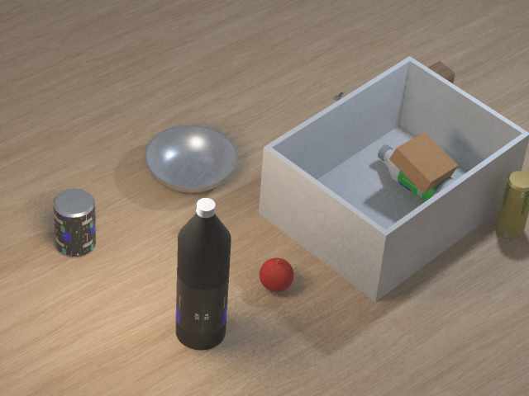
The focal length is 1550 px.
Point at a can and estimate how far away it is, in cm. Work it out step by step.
Position in the image: (74, 222)
Opposite edges: (73, 188), (76, 256)
Size in the image = sqrt((76 - 73)^2 + (256 - 188)^2) = 68 px
Real size ≈ 12.5 cm
Distance = focal length * real size / size in the image = 1550 * 12.5 / 68 = 284.9 cm
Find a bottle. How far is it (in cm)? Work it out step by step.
Position in the image: (202, 279)
Opposite edges: (177, 273), (228, 275)
Size in the image = sqrt((228 - 177)^2 + (275 - 273)^2) = 51 px
Real size ≈ 8.5 cm
Distance = focal length * real size / size in the image = 1550 * 8.5 / 51 = 258.3 cm
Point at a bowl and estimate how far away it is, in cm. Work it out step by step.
Position in the image: (191, 158)
Opposite edges: (145, 159), (237, 159)
Size in the image = 237 - 145 = 92 px
Real size ≈ 17.5 cm
Distance = focal length * real size / size in the image = 1550 * 17.5 / 92 = 294.8 cm
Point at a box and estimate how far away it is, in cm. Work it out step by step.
Position in the image: (423, 162)
Opposite edges: (405, 143), (442, 180)
Size in the image = sqrt((442 - 405)^2 + (180 - 143)^2) = 52 px
Real size ≈ 9.7 cm
Distance = focal length * real size / size in the image = 1550 * 9.7 / 52 = 289.1 cm
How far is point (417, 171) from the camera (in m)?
2.878
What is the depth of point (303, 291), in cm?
279.4
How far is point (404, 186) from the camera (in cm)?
297.8
